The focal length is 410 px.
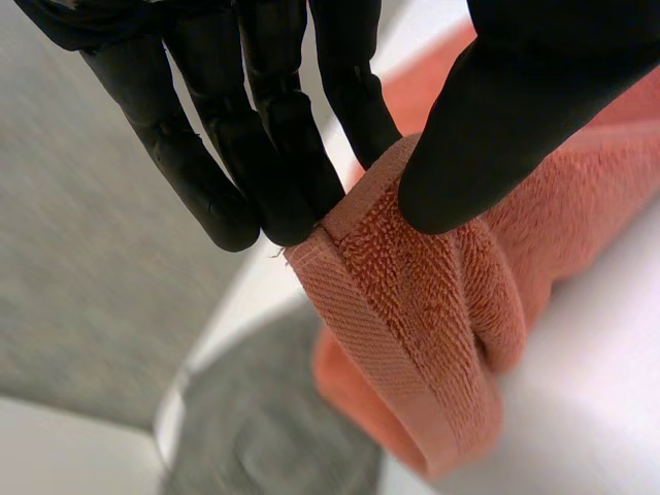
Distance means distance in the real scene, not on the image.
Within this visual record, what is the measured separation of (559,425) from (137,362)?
2.051 ft

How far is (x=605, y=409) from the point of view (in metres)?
0.26

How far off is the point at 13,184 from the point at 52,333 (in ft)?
0.72

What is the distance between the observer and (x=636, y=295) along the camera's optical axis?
10.83 inches

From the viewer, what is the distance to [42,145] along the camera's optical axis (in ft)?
1.79

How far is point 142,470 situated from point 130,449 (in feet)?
0.17

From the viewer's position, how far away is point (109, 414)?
66.1cm

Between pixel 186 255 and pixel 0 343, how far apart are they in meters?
0.28

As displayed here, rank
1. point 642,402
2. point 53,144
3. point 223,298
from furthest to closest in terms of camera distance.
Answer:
point 223,298, point 53,144, point 642,402

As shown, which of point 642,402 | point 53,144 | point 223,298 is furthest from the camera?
point 223,298

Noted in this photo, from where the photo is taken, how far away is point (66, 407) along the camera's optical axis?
62.4 cm

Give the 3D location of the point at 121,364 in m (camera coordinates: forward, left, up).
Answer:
(0.657, 0.343, -0.186)

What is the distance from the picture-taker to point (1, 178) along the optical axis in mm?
527

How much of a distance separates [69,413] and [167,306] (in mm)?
214

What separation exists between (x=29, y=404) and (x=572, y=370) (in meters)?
0.70

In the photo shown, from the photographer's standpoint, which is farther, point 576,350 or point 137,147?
point 137,147

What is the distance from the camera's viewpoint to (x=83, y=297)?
60.8cm

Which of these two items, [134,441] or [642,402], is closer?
[642,402]

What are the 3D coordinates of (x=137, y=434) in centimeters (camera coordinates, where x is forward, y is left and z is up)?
(66.2, 31.9, -30.3)

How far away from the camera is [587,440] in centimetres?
26.1

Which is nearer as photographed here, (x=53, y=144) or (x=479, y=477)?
(x=479, y=477)

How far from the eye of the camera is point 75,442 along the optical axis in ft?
1.88

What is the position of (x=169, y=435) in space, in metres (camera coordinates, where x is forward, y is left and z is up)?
(0.640, 0.257, -0.295)
